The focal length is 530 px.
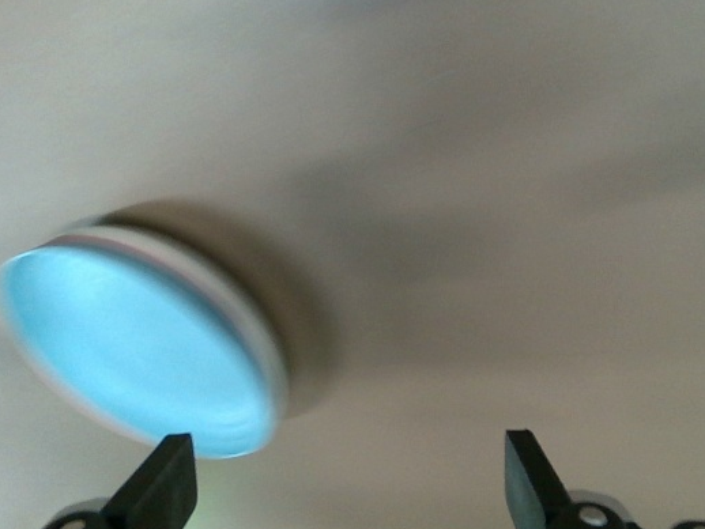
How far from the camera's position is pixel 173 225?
350 millimetres

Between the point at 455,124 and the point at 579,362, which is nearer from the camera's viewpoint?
the point at 455,124

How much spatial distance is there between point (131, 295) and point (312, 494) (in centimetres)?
24.8

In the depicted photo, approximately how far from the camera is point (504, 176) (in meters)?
0.250

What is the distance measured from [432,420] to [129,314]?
22.0cm

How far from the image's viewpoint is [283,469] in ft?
1.547

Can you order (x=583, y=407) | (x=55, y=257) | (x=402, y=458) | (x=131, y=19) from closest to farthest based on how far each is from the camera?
(x=131, y=19) → (x=583, y=407) → (x=55, y=257) → (x=402, y=458)

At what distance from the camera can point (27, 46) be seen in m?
0.310

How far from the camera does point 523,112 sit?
0.230 metres

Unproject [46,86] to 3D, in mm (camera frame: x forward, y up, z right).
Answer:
(322, 107, -182)

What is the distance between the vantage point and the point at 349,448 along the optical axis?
42.3 cm

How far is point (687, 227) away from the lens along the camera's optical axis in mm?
230

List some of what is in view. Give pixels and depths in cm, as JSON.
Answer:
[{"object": "blue dish", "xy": [132, 347], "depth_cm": 38.5}]

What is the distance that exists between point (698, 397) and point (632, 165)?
14.6 cm

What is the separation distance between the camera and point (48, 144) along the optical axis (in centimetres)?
34.8

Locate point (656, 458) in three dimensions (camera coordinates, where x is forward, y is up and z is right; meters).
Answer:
(0.314, -0.120, 0.187)

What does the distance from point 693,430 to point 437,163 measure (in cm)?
21.5

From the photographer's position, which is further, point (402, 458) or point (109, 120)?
point (402, 458)
